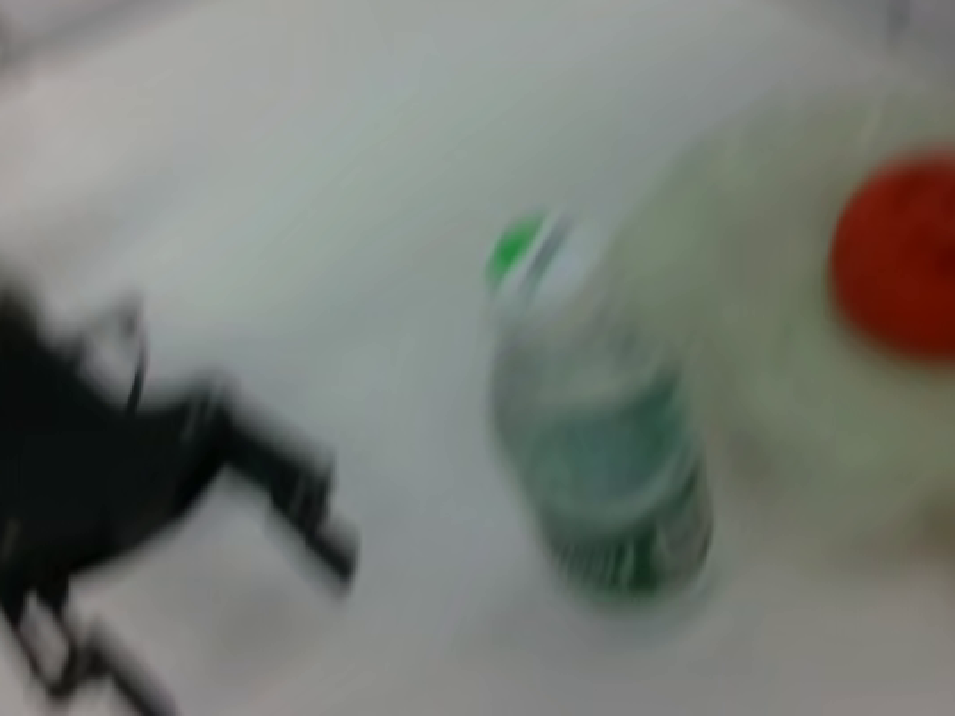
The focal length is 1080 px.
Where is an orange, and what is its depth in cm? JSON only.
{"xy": [945, 252], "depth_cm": 39.8}
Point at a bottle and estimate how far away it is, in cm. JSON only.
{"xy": [606, 467], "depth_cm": 31.3}
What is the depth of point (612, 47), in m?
0.616
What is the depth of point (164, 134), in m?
0.655
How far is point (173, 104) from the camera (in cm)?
67.6
